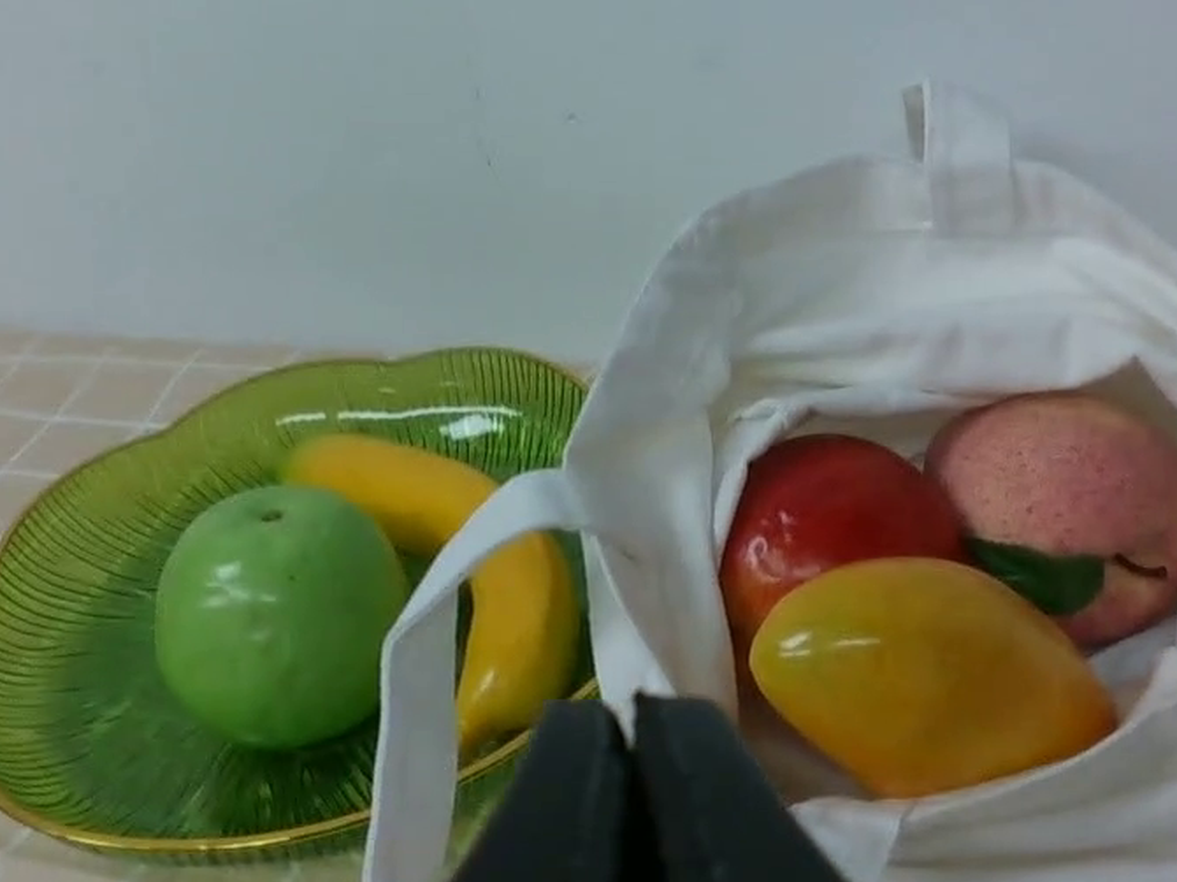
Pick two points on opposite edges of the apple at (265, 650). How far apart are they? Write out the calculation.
Real size ≈ 8.2 cm
Endpoints: (241, 744), (309, 488)
Size in pixels = √((309 − 241)² + (744 − 488)²) = 265 px
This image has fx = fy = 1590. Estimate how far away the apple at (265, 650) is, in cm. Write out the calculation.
Distance from the camera = focal length × real size / size in pixels = 1590 × 8.2 / 265 = 49.2 cm
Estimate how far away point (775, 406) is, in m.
0.464
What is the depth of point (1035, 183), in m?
0.464
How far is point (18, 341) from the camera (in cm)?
80.8
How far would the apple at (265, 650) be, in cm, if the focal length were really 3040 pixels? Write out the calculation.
Distance from the camera = focal length × real size / size in pixels = 3040 × 8.2 / 265 = 94.1 cm
